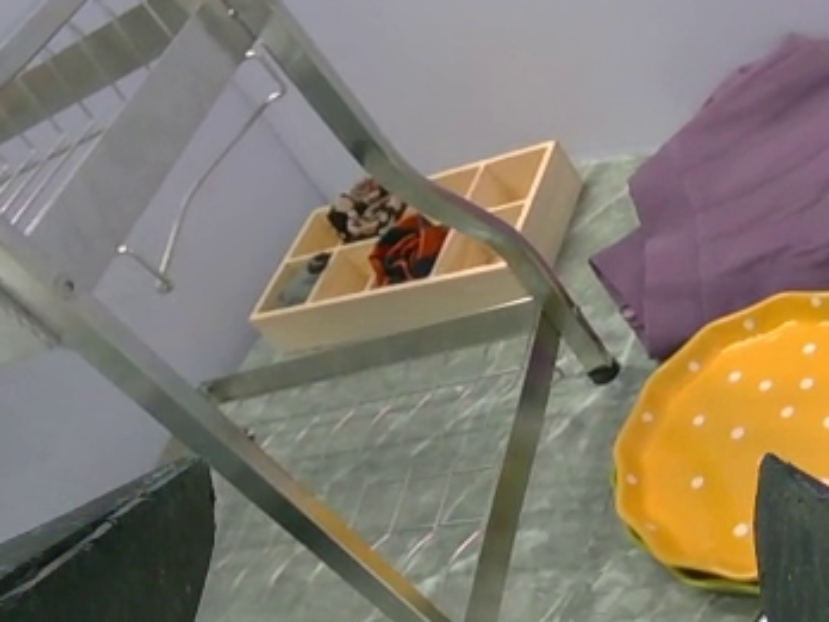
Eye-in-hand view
Q1. Horizontally in the image, which side of the gripper is the orange dotted plate @ (823,382) on?
A1. Right

Q2. Along the gripper's pointing axis, does a displacement of 190 mm leave the fingertips short of the plane level with the orange dotted plate @ (823,382)? (yes/no)
A2. Yes

